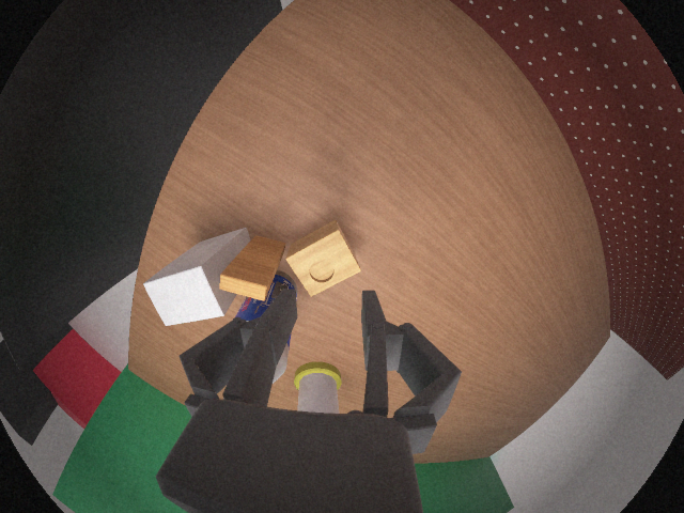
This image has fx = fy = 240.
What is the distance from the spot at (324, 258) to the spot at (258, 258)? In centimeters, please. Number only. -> 7.5
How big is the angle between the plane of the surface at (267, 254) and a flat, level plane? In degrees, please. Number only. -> 90
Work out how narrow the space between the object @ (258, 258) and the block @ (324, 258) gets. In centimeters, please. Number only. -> 0.7
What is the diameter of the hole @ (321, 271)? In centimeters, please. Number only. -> 2.9
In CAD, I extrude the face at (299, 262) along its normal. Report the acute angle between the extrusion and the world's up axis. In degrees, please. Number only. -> 0
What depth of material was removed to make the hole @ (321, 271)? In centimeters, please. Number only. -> 0.7
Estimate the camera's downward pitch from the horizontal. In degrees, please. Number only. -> 69
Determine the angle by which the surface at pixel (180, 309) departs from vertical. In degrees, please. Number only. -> 90
